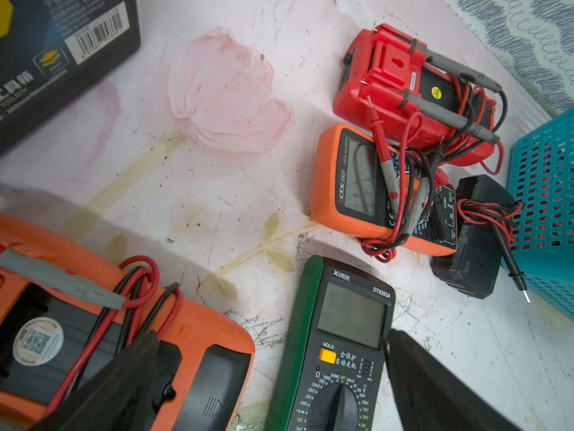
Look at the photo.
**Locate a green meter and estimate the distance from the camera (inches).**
(x=343, y=335), 7.8 inches

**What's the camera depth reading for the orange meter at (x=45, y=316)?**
Roughly 4.4 inches

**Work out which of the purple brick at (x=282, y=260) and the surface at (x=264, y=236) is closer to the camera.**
The camera can't see the purple brick from here.

